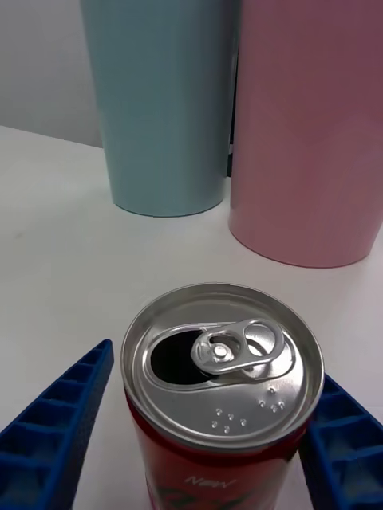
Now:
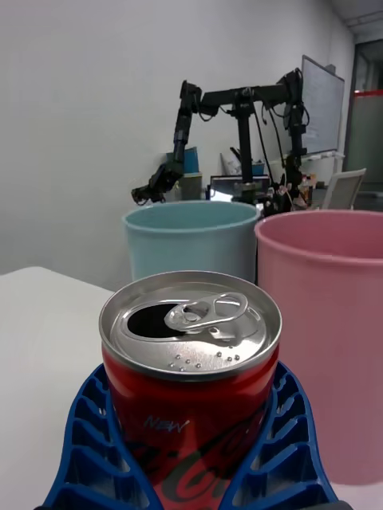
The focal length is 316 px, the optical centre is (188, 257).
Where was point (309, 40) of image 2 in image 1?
out of view
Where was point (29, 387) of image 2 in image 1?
out of view
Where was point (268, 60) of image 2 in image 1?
out of view
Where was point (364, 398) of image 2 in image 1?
[350, 155]
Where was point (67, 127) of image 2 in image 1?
out of view
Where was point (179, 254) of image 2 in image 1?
[144, 1]
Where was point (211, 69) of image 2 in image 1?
out of view
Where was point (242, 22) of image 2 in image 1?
out of view
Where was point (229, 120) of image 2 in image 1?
out of view
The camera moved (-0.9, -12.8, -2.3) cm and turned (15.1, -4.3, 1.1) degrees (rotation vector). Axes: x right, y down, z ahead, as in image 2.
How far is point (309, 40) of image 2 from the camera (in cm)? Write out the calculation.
In image 1: out of view, so can't triangulate
Depth by eye ≈ 371.1 cm
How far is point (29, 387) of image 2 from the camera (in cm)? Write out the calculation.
In image 1: out of view, so can't triangulate
Depth by eye ≈ 42.1 cm
